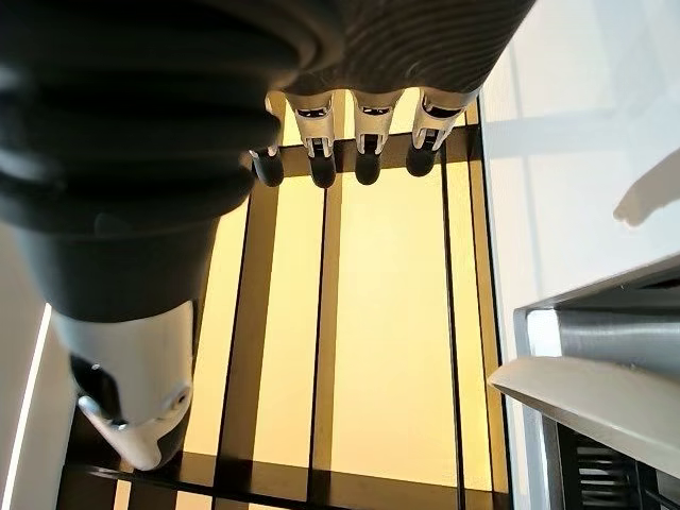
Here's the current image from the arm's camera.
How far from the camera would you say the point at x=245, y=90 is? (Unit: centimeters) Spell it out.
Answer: six centimetres
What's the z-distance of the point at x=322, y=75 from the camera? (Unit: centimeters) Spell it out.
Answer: nine centimetres
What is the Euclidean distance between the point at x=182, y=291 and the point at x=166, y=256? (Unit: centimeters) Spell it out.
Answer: one centimetre
